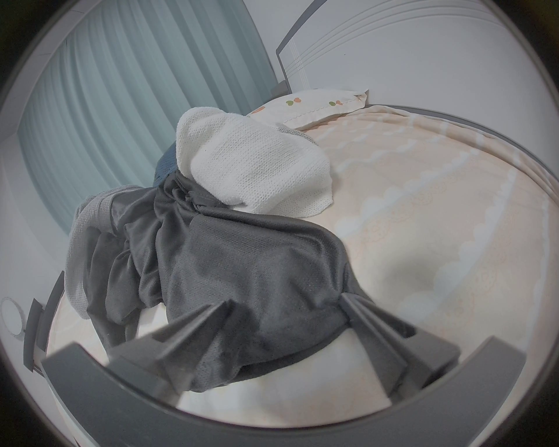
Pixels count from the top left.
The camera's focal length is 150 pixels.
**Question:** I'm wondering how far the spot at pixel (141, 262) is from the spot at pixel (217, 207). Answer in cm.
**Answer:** 9.7 cm

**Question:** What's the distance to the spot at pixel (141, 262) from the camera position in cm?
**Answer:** 11.4 cm

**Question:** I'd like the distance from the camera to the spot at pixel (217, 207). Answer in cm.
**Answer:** 12.3 cm

